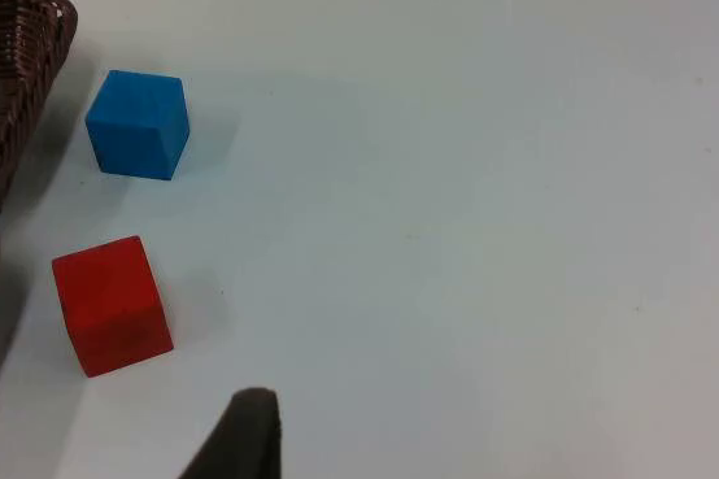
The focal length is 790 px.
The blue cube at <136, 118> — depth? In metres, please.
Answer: 0.493 metres
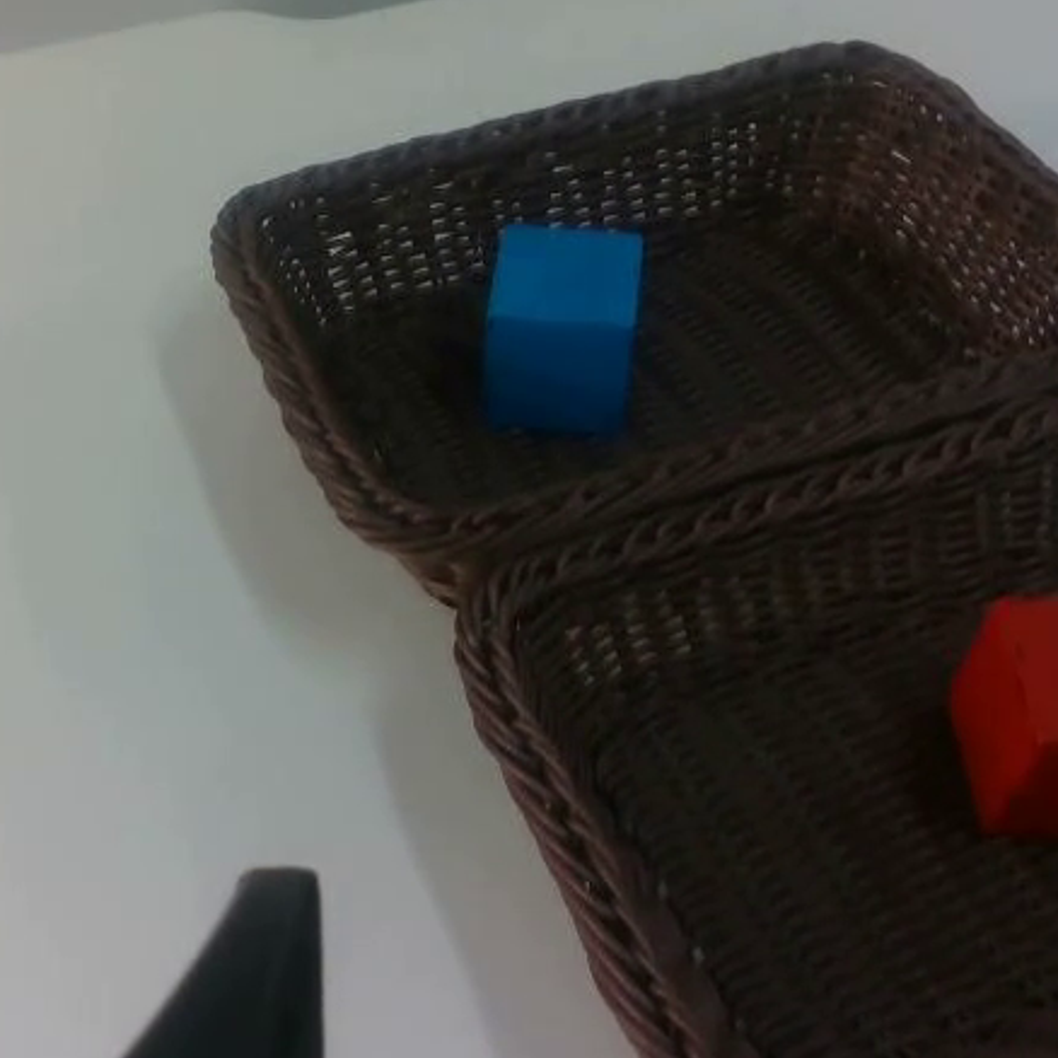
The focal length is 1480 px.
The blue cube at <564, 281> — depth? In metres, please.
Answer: 0.498 metres
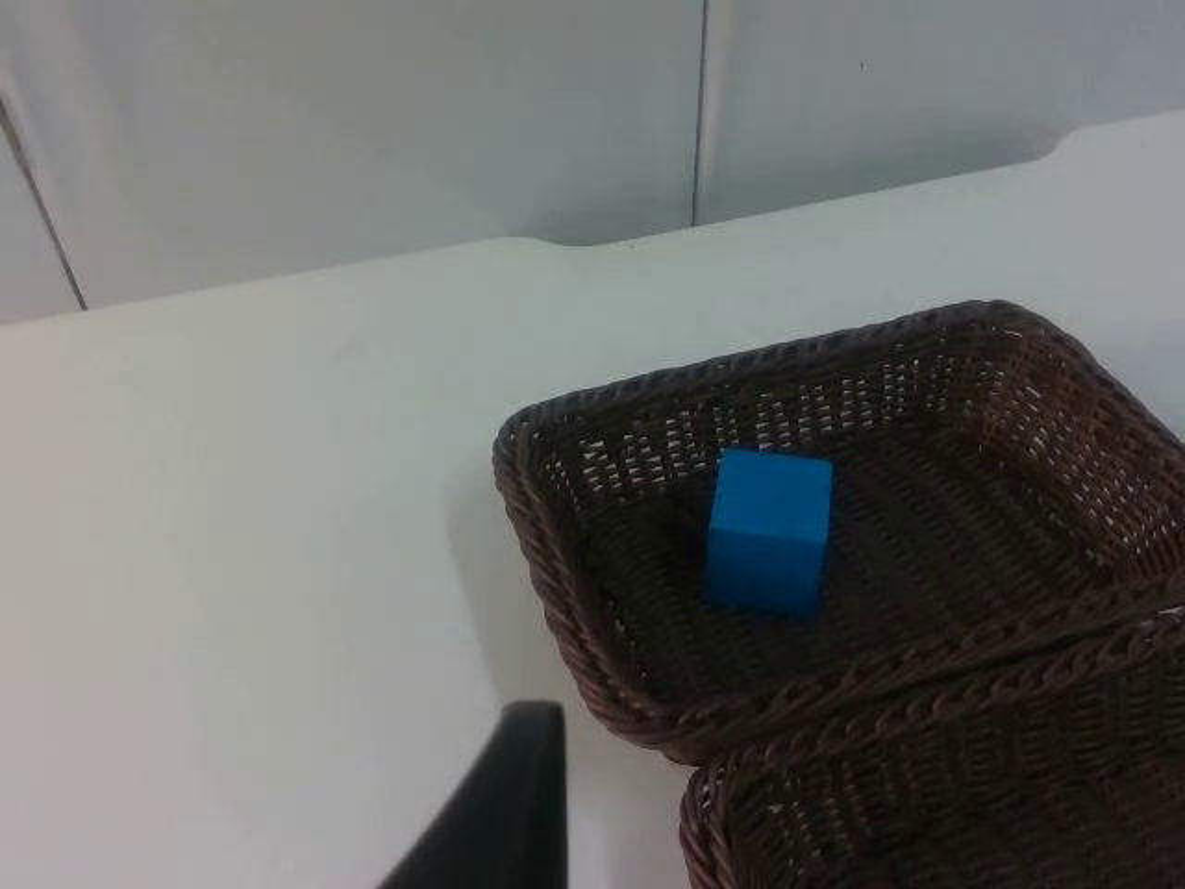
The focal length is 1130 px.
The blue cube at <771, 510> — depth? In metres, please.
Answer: 0.479 metres
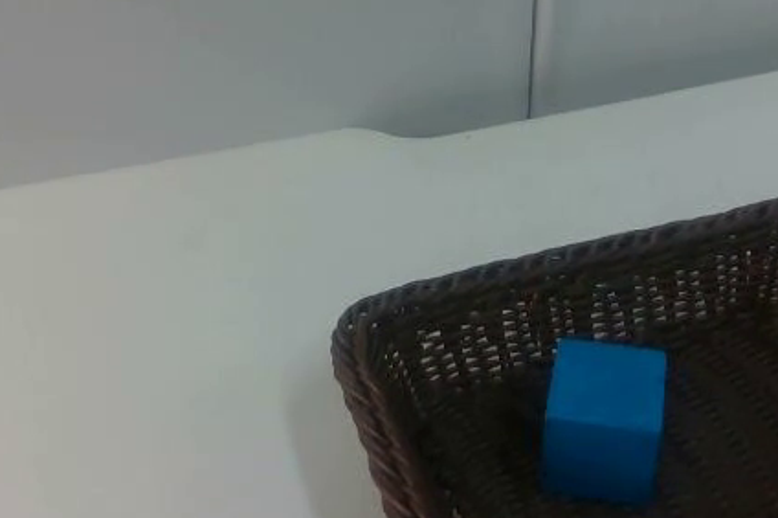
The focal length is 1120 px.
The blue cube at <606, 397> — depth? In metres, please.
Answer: 0.481 metres
